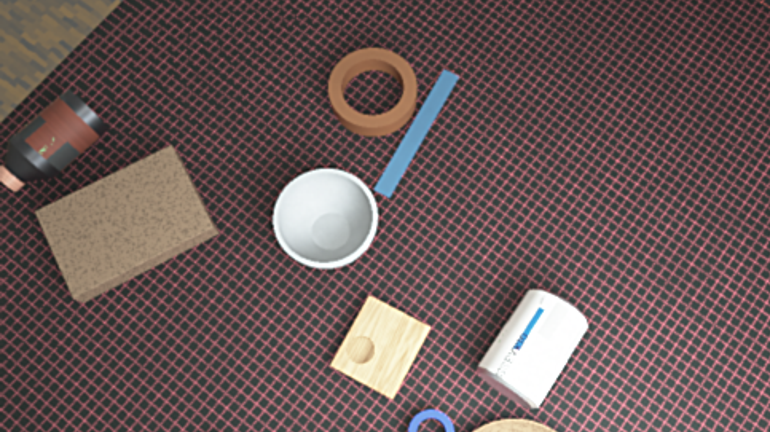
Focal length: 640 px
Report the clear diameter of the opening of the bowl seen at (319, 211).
10 centimeters.
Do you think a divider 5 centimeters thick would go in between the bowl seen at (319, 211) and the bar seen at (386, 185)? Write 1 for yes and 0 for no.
0
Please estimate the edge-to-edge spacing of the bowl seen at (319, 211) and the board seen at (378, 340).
4 centimeters.
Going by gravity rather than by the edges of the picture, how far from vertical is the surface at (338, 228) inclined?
90 degrees.
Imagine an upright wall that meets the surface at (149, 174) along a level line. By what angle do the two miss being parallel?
90 degrees.
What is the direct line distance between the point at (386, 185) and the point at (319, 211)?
9 centimeters.
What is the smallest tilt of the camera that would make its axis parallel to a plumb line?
20 degrees.
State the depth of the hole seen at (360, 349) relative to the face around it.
1 centimeter.
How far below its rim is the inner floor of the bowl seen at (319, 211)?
5 centimeters.
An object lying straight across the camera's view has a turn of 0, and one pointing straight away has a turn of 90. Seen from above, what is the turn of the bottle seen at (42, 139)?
47 degrees.
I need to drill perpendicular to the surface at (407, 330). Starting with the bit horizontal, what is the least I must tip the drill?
90 degrees.
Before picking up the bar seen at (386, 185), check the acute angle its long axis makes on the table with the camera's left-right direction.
61 degrees.
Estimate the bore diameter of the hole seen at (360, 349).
3 centimeters.
